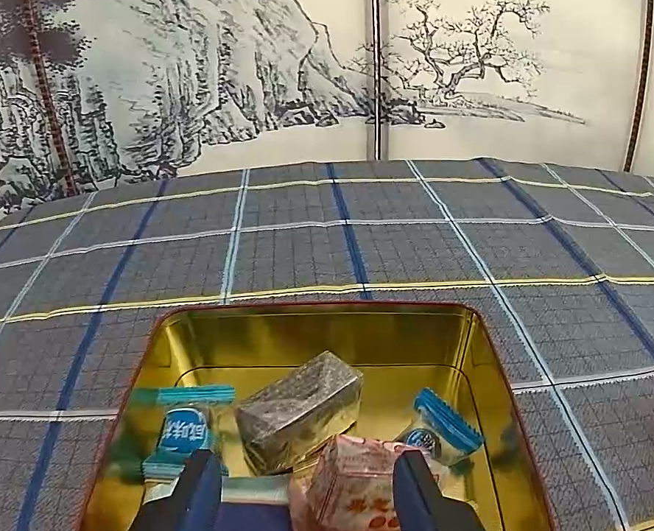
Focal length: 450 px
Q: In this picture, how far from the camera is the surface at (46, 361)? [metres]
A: 0.263 m
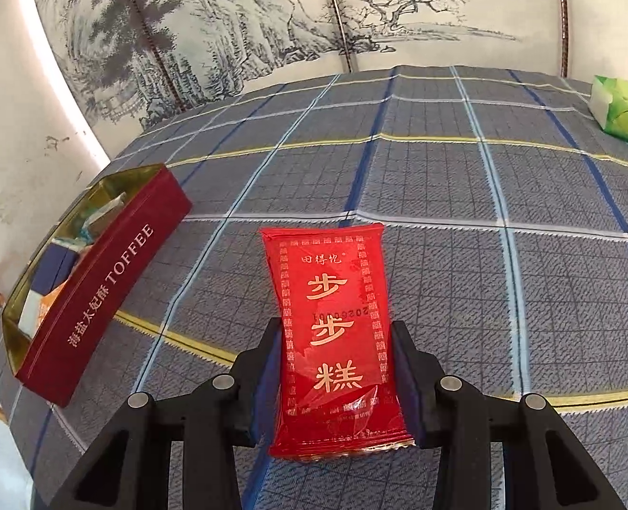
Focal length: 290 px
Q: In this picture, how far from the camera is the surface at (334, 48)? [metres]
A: 0.535 m
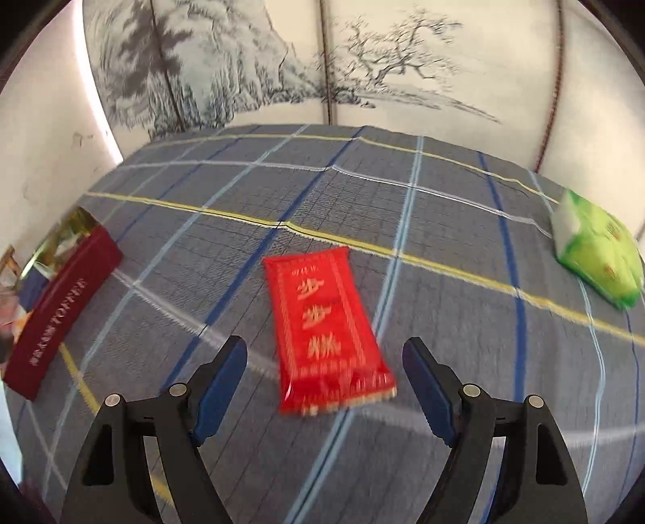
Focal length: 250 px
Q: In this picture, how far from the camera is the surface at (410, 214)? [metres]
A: 0.211 m
